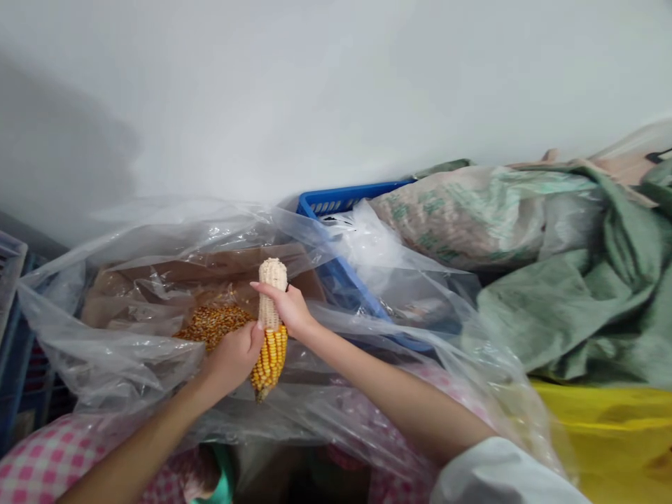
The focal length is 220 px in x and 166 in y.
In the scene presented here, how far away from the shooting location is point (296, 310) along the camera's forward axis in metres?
0.294

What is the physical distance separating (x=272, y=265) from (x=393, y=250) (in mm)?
247

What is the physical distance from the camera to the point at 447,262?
0.498 metres

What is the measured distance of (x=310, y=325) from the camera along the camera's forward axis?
289 mm

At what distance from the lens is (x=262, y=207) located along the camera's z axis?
1.536ft

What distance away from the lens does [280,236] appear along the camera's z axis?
48.5cm

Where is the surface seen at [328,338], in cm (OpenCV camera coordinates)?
(-1.1, 14.4, 28.3)

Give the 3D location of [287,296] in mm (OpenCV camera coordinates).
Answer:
(-68, 82, 300)

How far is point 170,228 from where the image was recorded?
426 mm

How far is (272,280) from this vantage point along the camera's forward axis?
0.316 m

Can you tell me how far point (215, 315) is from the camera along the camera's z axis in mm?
573

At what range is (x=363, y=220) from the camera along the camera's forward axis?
1.713 feet

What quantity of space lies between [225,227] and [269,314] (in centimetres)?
29.7

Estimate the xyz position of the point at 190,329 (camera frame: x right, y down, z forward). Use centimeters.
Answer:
(-41.2, 29.9, 54.8)

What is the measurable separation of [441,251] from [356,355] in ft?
1.032

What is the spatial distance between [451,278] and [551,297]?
10.6 cm

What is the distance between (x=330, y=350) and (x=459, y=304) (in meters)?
0.216
